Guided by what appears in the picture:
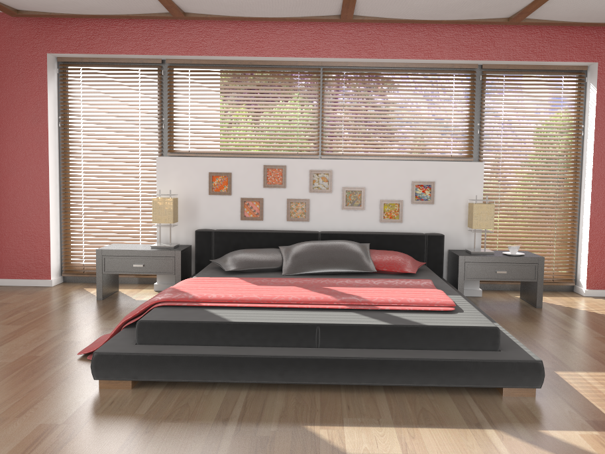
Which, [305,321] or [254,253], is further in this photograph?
[254,253]

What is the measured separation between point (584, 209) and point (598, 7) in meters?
1.88

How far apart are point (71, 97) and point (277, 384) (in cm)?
383

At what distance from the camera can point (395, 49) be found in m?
5.18

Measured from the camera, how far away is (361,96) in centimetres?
541

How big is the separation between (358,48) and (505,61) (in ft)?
4.35

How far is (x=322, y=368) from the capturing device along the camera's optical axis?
2.83 m

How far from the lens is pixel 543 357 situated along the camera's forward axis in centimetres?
347

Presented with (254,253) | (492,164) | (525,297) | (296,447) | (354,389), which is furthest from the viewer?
(492,164)

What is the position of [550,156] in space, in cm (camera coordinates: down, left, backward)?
(-65, -231, -541)

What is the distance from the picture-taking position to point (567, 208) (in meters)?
5.49

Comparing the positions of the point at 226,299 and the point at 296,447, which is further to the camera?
the point at 226,299

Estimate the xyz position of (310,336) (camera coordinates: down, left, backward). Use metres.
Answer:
(0.55, -0.04, -2.98)

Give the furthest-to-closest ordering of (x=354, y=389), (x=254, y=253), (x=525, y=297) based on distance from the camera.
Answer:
(x=525, y=297) → (x=254, y=253) → (x=354, y=389)

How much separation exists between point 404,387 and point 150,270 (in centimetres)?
264

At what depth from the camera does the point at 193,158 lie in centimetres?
522

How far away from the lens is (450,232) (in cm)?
521

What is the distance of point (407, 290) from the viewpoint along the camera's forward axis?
142 inches

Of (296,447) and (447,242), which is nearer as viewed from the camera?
(296,447)

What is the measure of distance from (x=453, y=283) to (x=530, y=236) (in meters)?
1.07

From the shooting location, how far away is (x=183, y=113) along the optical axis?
215 inches

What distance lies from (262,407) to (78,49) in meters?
3.96

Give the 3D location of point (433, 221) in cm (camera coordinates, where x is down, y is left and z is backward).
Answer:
(-5, -117, -520)
